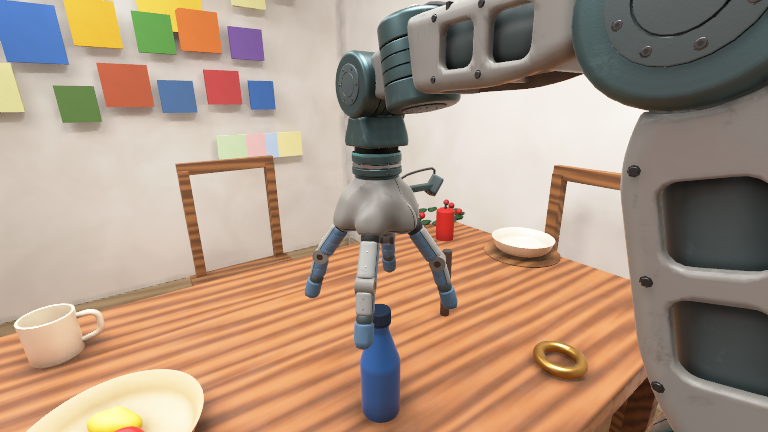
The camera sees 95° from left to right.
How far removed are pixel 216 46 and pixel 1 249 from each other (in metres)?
1.575

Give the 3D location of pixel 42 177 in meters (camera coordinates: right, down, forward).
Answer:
(-1.808, -0.204, 1.862)

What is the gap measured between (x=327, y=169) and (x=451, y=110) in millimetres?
1259

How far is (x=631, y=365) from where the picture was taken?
24.06 inches

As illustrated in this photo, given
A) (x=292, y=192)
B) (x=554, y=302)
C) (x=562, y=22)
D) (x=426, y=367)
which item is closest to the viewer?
(x=562, y=22)

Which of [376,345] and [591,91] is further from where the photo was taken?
[591,91]

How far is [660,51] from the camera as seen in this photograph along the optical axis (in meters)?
0.149

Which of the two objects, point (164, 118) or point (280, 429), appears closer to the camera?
point (280, 429)

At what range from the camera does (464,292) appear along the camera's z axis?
85.7 centimetres

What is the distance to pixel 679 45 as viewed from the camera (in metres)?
0.144

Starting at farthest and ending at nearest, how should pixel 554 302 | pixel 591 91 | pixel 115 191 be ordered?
1. pixel 115 191
2. pixel 591 91
3. pixel 554 302

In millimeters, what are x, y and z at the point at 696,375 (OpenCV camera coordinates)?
(159, 81, 178)

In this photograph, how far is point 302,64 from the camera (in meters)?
2.516

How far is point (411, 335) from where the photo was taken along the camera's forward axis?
0.698 metres

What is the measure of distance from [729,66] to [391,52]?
23.3cm

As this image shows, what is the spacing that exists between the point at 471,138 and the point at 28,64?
7.333 ft

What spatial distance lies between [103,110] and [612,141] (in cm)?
249.3

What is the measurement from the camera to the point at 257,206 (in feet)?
8.421

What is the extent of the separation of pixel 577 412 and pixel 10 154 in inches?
101.41

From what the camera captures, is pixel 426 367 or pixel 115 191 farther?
pixel 115 191

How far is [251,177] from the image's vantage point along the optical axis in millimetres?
2493

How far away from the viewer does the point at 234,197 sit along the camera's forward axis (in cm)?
245.7

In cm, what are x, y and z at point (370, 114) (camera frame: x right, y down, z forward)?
(-1.5, -11.1, 38.4)
